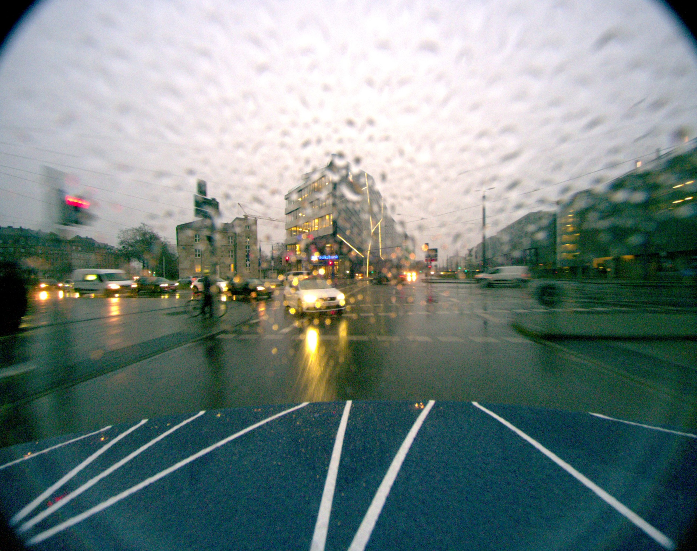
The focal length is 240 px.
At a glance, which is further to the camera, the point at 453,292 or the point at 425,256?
the point at 425,256

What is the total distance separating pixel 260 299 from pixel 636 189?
81.5 metres

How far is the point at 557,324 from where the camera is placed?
661 centimetres

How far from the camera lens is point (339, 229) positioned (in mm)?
42322

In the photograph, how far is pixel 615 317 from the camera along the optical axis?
26.2 feet

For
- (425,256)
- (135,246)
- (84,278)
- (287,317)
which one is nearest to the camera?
(287,317)

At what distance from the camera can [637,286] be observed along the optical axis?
19325 millimetres

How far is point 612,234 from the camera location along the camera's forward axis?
205 ft

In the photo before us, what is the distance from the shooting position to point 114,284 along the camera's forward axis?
21.3 meters

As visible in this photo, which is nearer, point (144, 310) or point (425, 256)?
point (144, 310)

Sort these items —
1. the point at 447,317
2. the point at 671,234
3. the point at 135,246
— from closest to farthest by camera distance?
the point at 447,317 → the point at 671,234 → the point at 135,246

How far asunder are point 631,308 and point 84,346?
1777 cm

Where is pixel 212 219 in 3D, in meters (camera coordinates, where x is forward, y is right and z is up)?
(14.44, -8.13, 3.45)

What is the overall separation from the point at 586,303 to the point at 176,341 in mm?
15887

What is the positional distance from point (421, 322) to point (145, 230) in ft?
295

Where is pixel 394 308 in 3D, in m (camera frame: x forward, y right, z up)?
(11.05, 2.04, -1.39)

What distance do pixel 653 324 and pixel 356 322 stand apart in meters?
7.93

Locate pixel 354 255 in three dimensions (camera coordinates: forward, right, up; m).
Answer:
(50.23, 0.92, 4.70)

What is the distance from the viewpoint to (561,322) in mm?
6929

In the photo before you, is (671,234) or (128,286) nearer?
(128,286)

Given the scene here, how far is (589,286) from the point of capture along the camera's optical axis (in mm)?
21143

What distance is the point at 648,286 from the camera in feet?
62.2

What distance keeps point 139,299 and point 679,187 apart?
94.9 meters
